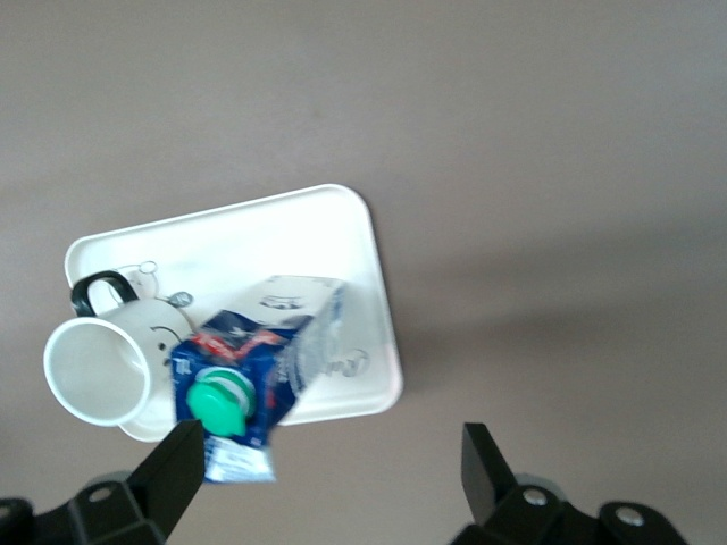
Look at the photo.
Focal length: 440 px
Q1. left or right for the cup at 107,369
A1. left

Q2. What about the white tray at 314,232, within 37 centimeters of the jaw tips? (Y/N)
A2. Y

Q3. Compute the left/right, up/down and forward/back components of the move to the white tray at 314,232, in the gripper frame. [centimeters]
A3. left: 3.4 centimeters, up: 7.0 centimeters, forward: 24.3 centimeters

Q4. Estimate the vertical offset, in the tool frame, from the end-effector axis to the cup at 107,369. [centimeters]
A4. down: 6.1 centimeters

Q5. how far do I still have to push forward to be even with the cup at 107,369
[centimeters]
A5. 25.0 centimeters

